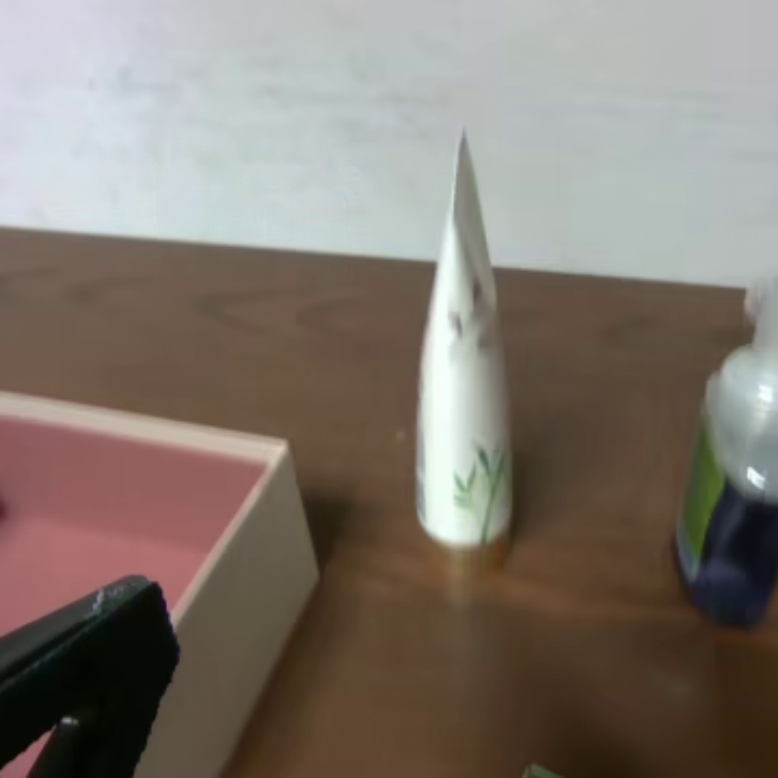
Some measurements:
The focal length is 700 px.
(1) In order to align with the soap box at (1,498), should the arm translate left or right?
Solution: left
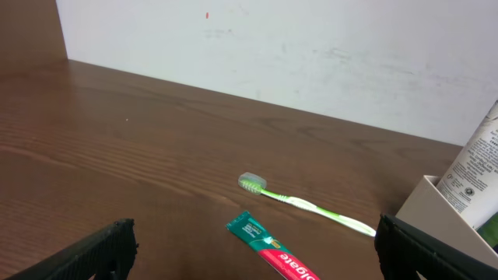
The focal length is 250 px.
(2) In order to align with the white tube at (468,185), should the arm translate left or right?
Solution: right
